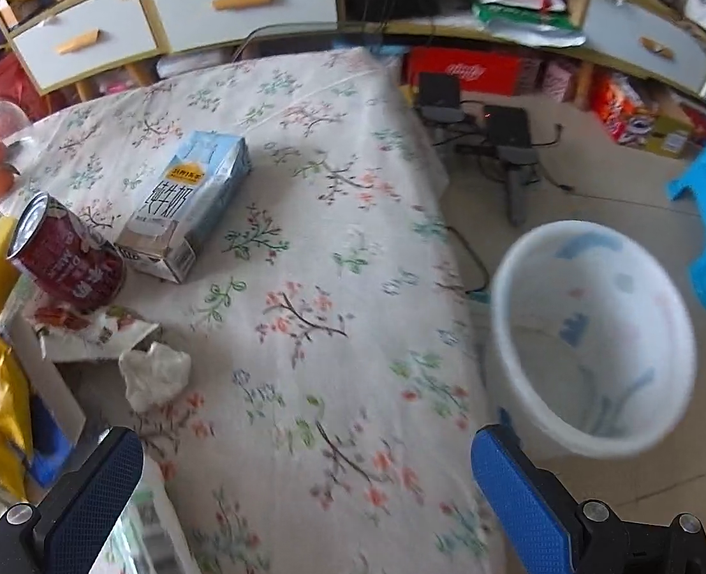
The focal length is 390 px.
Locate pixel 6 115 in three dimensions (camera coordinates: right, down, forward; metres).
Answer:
(-0.380, -0.209, 0.281)

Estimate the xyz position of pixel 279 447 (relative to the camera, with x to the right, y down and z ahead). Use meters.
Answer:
(-0.039, 0.086, 0.198)

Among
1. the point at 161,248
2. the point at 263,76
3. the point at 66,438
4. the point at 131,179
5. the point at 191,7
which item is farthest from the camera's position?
the point at 191,7

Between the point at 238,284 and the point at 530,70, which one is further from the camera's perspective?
the point at 530,70

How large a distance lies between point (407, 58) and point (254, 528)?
0.951m

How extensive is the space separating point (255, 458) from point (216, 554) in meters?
0.060

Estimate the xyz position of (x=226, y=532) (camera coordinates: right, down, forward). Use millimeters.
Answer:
(-65, 131, 172)

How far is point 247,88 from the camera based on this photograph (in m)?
0.366

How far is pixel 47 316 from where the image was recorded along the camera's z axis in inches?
8.46

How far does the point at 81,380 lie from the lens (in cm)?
21.4

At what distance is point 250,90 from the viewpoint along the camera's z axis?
1.193 feet

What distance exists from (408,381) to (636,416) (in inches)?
9.00

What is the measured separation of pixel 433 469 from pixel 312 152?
251 millimetres

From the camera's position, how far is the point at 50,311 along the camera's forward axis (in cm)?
21.9

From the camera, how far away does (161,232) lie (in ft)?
0.754

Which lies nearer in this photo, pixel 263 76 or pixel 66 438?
pixel 66 438

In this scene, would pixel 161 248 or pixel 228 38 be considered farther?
pixel 228 38

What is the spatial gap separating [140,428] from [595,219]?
2.720ft

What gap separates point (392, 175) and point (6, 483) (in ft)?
1.181

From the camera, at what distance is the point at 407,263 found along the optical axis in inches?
10.05

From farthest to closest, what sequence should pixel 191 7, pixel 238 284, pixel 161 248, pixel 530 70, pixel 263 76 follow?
1. pixel 530 70
2. pixel 191 7
3. pixel 263 76
4. pixel 238 284
5. pixel 161 248

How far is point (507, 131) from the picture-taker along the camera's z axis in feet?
2.076

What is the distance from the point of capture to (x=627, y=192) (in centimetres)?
73.9
